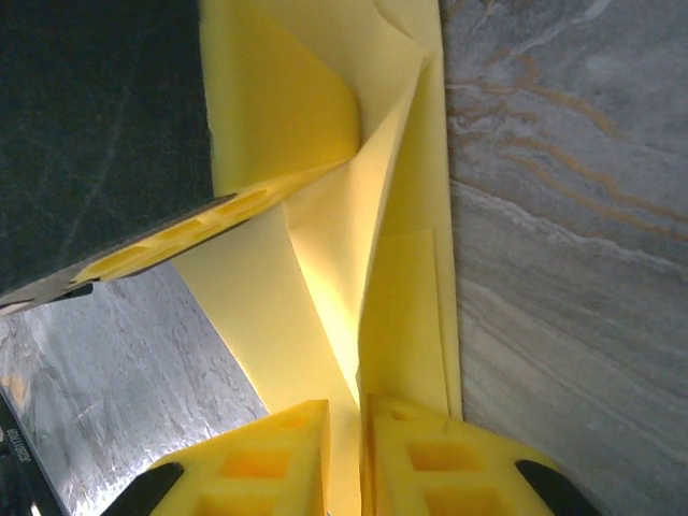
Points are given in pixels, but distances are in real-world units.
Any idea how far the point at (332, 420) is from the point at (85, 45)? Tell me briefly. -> roughly 3.6 inches
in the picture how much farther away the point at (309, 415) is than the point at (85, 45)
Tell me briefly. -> Roughly 0.8 inches.
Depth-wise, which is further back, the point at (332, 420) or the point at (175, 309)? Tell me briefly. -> It would be the point at (175, 309).
